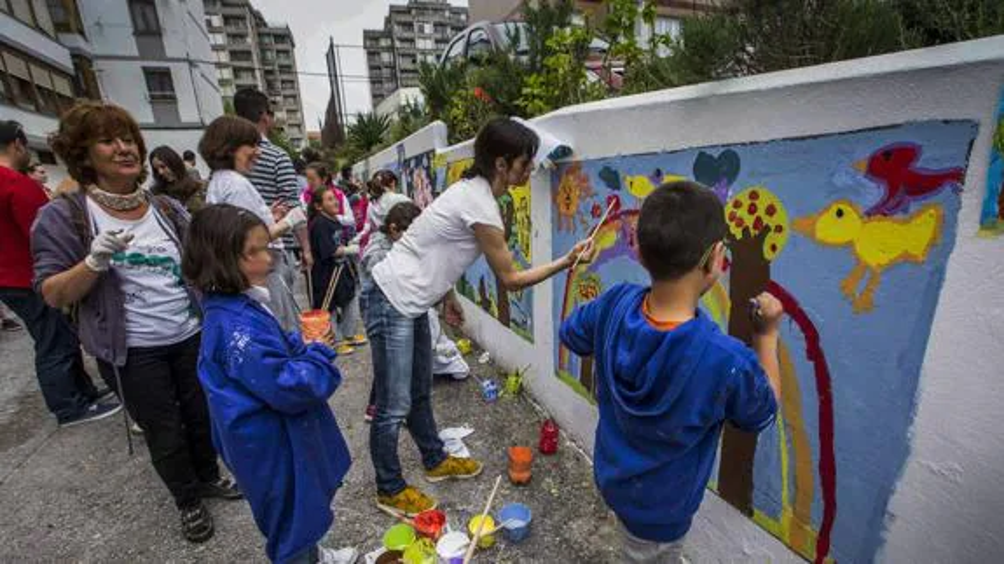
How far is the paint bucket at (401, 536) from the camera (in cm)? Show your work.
Endpoints: (383, 536), (416, 536)
Actual span ~ 15.9 cm
Apparent span = 416 - 383 = 33 px
Focal length ~ 460 px
Distance from the camera = focal length * actual span / apparent span = 460 * 15.9 / 33 = 221.6 cm
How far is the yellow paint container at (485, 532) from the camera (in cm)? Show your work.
Endpoints: (481, 514), (481, 547)
Actual span ~ 16.2 cm
Apparent span = 547 - 514 = 33 px
Distance from the camera = focal length * actual span / apparent span = 460 * 16.2 / 33 = 225.8 cm
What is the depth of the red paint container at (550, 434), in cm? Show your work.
Endpoints: (550, 418), (547, 455)
Actual span ~ 23.4 cm
Apparent span = sqrt((550 - 547)**2 + (455 - 418)**2) = 37 px
Distance from the camera = focal length * actual span / apparent span = 460 * 23.4 / 37 = 290.9 cm
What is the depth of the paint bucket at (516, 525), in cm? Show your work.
Endpoints: (515, 502), (515, 543)
Actual span ~ 20.1 cm
Apparent span = 543 - 502 = 41 px
Distance from the camera = focal length * actual span / apparent span = 460 * 20.1 / 41 = 225.5 cm
